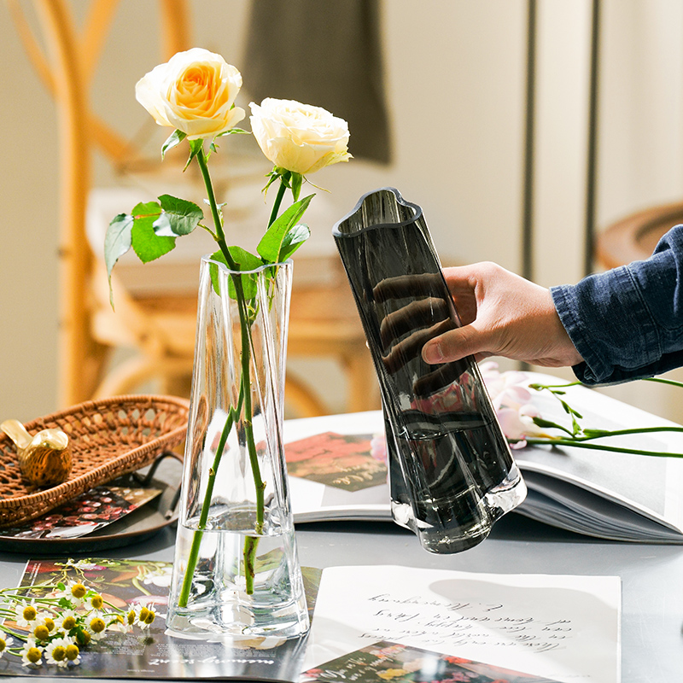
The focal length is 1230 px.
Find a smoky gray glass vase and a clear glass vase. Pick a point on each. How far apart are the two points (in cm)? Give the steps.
Smoky gray glass vase: pixel (417, 393), depth ~ 83.7 cm
Clear glass vase: pixel (238, 467), depth ~ 81.2 cm
Gap in the image plane ~ 12.9 cm
Depth gap = 83.7 - 81.2 = 2.5 cm
Distance = sqrt(gap in the image plane**2 + depth gap**2) = sqrt(12.9**2 + 2.5**2) = 13.1 cm
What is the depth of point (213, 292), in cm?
80.9
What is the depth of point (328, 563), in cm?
93.8
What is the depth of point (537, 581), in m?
0.894
